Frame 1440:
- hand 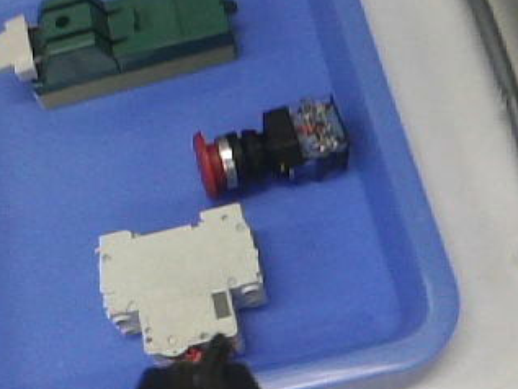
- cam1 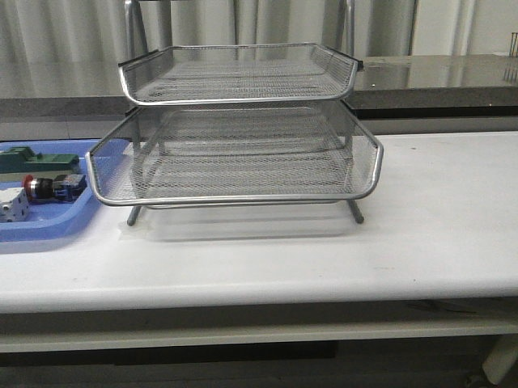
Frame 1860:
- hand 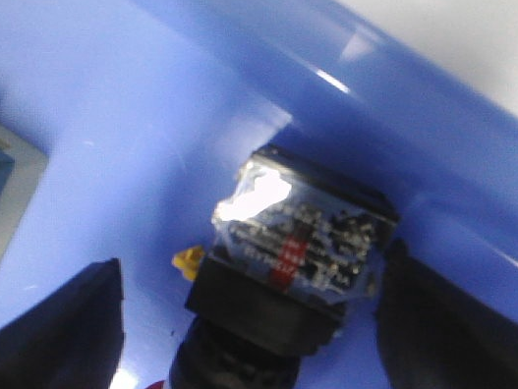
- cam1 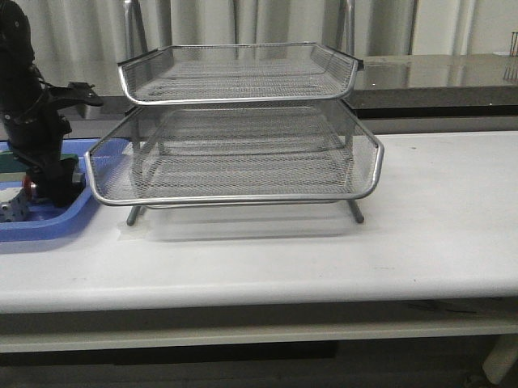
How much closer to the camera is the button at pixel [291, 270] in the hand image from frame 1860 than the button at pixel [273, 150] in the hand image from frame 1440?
11.7 inches
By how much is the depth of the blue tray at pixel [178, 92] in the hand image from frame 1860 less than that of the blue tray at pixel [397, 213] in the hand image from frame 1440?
10.1 inches
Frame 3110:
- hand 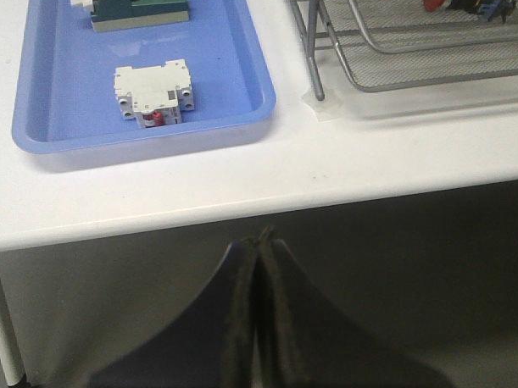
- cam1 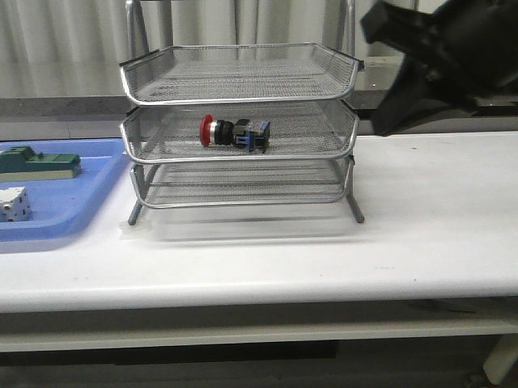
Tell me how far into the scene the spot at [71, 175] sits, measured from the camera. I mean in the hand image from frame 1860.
5.7 inches
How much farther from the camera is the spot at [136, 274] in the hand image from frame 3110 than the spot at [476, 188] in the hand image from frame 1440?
24.7 inches
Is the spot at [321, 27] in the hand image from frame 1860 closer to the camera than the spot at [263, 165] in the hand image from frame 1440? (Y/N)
Y
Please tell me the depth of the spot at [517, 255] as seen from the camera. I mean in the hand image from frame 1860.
4.9 inches
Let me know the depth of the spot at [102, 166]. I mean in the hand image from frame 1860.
5.6 inches
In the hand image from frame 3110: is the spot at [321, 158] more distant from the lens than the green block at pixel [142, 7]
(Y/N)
N
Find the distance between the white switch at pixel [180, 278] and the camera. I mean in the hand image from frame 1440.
14.6 inches
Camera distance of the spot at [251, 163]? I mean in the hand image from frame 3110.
16.4 inches
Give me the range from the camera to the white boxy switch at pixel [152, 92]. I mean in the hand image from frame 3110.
16.2 inches
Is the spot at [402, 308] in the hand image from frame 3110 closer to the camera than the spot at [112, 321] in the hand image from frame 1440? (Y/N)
N
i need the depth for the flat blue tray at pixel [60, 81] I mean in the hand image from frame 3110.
18.2 inches
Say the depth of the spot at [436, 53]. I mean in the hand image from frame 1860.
4.9 inches
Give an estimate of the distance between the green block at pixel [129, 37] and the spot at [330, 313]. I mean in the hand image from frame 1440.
7.4 inches
